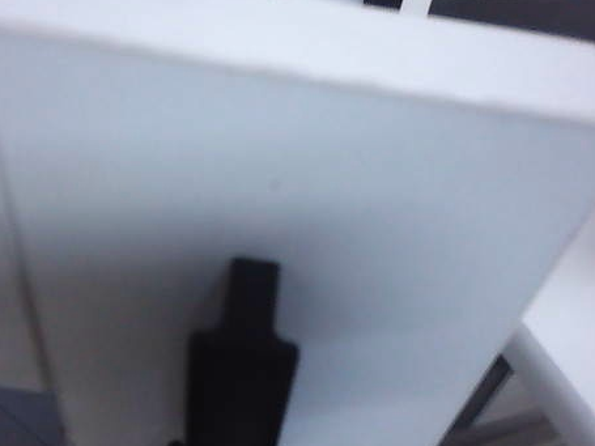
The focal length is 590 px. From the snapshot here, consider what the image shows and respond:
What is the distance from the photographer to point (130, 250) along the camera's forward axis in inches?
3.44

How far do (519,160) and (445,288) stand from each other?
0.025m

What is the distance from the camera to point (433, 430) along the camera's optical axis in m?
0.116

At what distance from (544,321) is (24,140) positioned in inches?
6.93

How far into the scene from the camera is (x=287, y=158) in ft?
0.257

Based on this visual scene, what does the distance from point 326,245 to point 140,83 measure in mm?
34

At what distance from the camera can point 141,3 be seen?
0.073 metres

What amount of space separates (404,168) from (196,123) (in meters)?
0.028

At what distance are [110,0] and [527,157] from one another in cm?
5.6

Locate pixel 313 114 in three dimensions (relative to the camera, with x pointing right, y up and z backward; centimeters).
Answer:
(0.2, 1.4, -7.4)

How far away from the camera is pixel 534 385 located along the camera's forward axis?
0.620ft

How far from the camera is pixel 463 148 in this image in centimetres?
7.7

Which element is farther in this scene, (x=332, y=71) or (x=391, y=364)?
(x=391, y=364)

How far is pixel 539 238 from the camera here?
0.087 metres

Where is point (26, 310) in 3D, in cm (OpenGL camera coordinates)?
(-4.5, -1.4, -9.7)

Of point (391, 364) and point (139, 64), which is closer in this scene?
point (139, 64)

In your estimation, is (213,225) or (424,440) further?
(424,440)

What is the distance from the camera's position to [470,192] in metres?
0.081

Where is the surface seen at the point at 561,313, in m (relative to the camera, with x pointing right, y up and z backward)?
(0.089, -0.030, -0.204)

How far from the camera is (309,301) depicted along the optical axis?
0.092 metres

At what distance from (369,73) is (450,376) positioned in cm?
6.0
